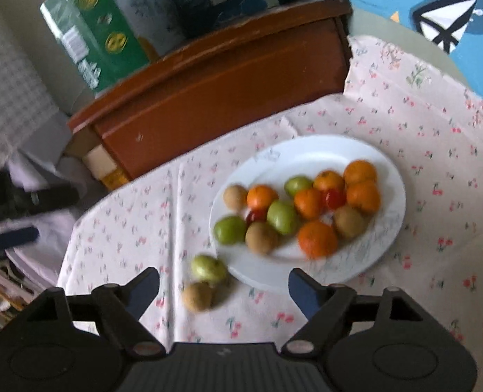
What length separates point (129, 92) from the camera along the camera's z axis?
1.118ft

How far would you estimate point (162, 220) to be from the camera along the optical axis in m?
0.339

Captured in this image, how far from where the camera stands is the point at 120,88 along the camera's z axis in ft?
1.093

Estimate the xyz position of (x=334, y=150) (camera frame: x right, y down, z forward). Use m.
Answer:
(0.111, -0.056, 0.294)

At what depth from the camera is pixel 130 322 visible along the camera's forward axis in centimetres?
6.3

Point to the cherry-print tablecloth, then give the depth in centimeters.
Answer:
(435, 151), 23.6 centimeters

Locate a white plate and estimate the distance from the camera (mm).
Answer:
(296, 155), 315 mm

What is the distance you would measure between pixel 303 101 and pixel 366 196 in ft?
0.839

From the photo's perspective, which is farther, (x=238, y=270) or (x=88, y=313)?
(x=238, y=270)

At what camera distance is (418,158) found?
0.247 m

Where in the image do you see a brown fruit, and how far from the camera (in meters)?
(197,295), 0.208 meters

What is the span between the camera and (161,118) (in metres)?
0.391

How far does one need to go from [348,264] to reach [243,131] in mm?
286

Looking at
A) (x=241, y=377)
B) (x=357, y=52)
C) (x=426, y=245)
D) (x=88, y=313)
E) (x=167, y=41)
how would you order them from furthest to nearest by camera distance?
(x=167, y=41)
(x=357, y=52)
(x=426, y=245)
(x=88, y=313)
(x=241, y=377)

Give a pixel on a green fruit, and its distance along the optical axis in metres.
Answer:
(208,268), 0.224 metres

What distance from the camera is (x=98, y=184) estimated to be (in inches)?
23.83

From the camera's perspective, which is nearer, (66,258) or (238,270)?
(238,270)

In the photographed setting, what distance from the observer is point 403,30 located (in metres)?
0.211

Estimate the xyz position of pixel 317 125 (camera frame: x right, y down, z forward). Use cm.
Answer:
(11.1, -10.4, 36.0)

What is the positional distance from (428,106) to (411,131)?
4.7 centimetres

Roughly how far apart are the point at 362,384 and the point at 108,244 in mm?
387
